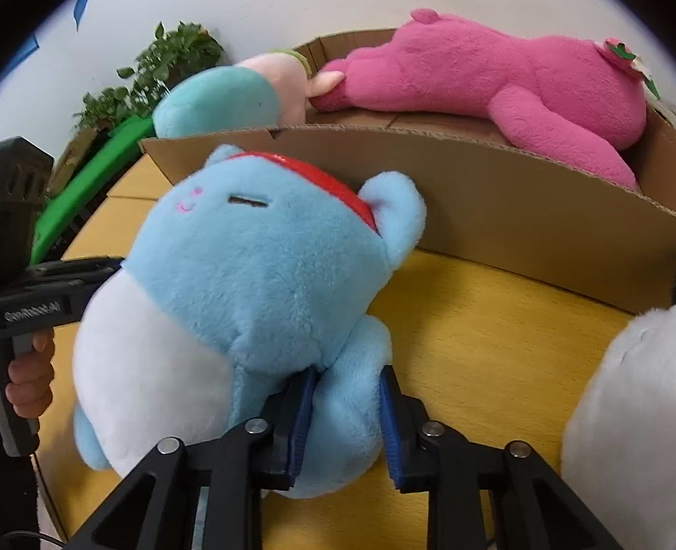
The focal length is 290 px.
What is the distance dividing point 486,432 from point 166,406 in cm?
12.9

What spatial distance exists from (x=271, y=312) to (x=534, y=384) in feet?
0.412

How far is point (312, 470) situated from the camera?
0.280 feet

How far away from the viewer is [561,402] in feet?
0.331

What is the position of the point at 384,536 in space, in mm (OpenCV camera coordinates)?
(20, 114, 88)

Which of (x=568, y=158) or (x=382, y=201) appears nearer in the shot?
(x=382, y=201)

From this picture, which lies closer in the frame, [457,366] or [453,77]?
[457,366]

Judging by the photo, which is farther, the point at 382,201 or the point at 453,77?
the point at 453,77

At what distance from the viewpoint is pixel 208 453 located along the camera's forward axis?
63 millimetres

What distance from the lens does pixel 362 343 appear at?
110mm

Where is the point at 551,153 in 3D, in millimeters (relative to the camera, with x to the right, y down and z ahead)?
(159, -95, 162)

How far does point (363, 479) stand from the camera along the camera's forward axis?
10.7 cm

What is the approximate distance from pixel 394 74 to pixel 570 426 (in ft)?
0.987

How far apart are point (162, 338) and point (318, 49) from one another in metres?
0.466

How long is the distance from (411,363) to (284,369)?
70 mm

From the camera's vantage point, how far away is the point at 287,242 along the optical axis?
97 mm

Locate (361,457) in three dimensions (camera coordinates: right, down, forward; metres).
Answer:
(0.008, 0.064, 0.089)

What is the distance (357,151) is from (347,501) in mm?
161

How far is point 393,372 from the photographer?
10.6cm

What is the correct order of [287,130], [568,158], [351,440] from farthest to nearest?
[568,158] → [287,130] → [351,440]

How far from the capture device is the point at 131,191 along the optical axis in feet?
1.234

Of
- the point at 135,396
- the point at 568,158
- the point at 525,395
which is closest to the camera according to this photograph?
the point at 135,396

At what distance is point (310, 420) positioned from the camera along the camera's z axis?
9.3 cm
